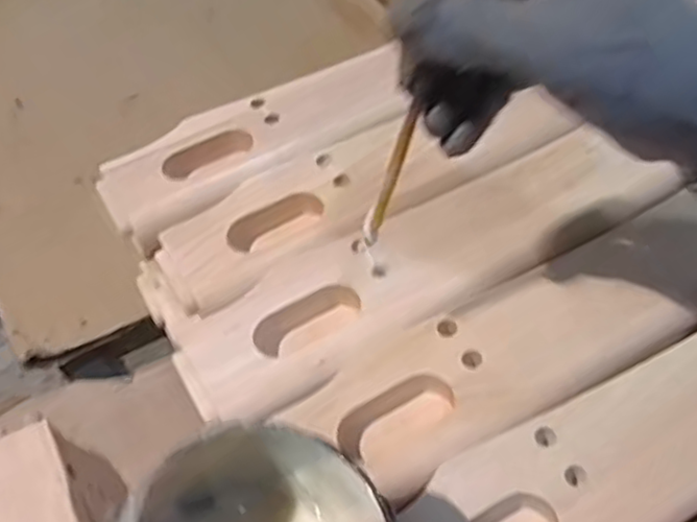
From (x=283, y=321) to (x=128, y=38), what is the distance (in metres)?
0.86

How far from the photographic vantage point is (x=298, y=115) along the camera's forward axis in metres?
0.47

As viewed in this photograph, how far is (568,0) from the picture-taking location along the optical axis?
0.724 feet

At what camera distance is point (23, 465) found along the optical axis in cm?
41.5

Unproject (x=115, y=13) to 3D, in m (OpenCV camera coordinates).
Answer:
(-0.337, -0.360, 1.151)

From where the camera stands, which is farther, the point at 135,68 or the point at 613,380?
the point at 135,68

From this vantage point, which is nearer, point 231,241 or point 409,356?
point 409,356

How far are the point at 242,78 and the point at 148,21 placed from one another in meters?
0.18

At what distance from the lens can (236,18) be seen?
3.729 feet

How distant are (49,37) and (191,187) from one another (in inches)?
32.19

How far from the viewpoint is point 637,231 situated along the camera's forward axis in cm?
37.4

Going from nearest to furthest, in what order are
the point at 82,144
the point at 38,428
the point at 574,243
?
the point at 574,243, the point at 38,428, the point at 82,144

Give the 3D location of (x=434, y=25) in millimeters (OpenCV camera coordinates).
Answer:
(29, -75, 236)

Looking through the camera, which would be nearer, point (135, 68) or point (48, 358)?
point (48, 358)

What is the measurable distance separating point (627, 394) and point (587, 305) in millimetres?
54

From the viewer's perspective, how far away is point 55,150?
1.00 metres

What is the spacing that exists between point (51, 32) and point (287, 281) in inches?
35.69

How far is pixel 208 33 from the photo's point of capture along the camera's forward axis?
3.688ft

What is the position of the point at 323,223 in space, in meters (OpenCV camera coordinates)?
(-0.012, -0.020, 0.419)

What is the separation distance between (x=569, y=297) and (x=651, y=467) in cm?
9.8

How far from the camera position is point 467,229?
401 mm

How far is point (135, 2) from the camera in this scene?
3.808ft

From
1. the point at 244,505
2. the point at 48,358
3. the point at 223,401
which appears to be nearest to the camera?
the point at 244,505
